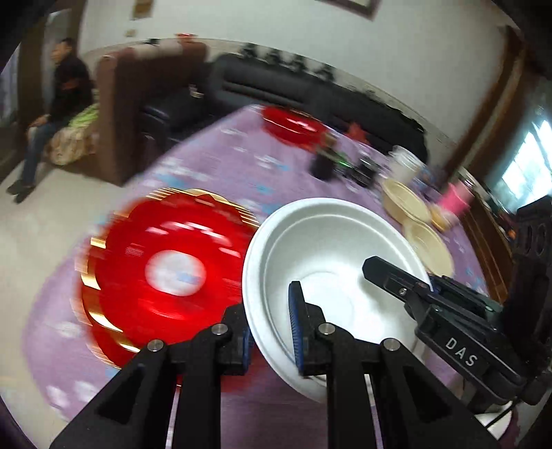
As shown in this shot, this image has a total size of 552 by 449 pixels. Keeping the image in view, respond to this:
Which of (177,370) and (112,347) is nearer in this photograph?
(177,370)

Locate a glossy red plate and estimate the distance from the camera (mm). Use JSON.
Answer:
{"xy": [165, 269], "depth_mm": 171}

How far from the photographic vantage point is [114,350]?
0.111m

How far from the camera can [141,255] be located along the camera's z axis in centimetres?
16.8

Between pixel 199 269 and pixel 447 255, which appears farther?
pixel 447 255

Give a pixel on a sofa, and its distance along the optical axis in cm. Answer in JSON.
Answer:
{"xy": [114, 113], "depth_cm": 78.0}

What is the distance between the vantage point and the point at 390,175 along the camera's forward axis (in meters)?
0.524

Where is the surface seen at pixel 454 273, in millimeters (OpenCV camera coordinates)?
(453, 103, 382)

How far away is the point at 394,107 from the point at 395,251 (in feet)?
5.826

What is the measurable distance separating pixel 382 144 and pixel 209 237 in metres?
1.543

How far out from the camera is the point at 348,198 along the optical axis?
16.41 inches

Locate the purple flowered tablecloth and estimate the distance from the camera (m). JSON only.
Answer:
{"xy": [213, 152], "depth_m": 0.377}

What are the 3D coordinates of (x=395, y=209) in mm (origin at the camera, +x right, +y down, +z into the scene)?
(254, -48, 395)

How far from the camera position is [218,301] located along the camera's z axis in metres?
0.167

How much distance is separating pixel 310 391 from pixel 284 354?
2.1 centimetres

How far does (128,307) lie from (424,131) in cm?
200.3

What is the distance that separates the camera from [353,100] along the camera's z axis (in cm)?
122.4

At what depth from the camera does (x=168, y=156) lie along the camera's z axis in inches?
12.95

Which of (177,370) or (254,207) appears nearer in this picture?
(177,370)

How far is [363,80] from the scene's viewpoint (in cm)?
122.6
